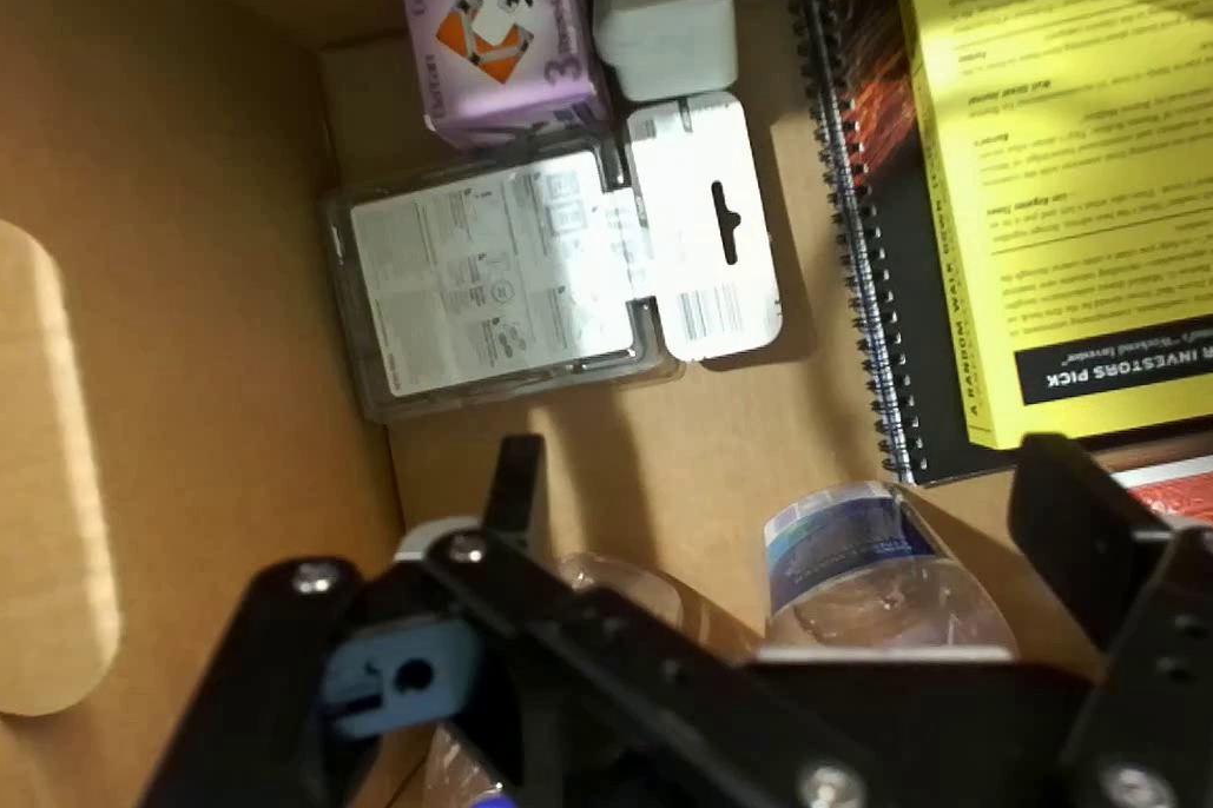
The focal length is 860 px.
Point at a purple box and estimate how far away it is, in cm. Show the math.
Location: (511, 81)
Edge pixels: (417, 59), (587, 27)
Size in the image = √((587 − 417)² + (59 − 27)²) = 173 px
True size ≈ 6.0 cm
Depth = focal length × true size ÷ size in the image = 860 × 6.0 ÷ 173 = 29.8 cm
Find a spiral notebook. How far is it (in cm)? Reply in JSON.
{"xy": [846, 20], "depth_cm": 32.7}
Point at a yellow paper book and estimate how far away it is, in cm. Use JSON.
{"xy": [1145, 108], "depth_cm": 28.9}
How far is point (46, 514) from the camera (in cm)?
17.3
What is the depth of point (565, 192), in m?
0.33
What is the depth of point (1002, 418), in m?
0.30
